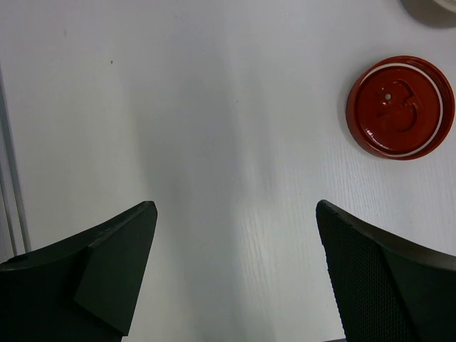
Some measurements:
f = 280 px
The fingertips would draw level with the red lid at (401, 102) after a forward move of 18.9 cm.
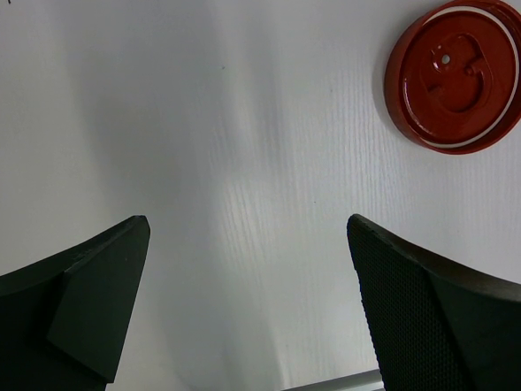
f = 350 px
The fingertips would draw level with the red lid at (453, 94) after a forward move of 15.1 cm.
